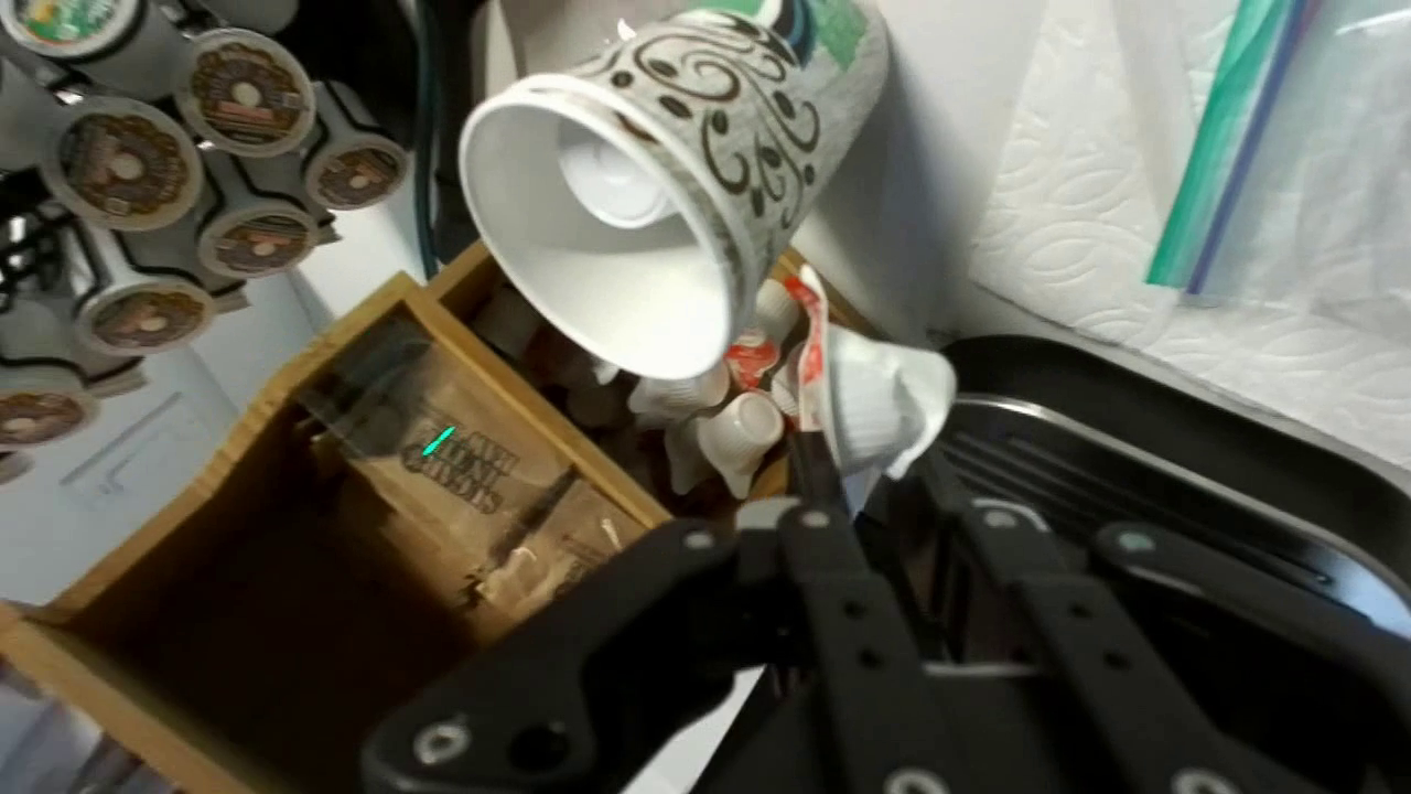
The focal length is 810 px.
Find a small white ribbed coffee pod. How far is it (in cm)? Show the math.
Location: (742, 431)
Endpoints: (713, 467), (781, 417)
Size in the image = √((781 − 713)² + (467 − 417)²) = 84 px
Real size ≈ 3.9 cm
Distance = focal length × real size ÷ size in the image = 810 × 3.9 ÷ 84 = 37.6 cm
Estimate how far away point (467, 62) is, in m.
0.355
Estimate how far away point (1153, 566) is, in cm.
11.4
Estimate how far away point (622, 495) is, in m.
0.279
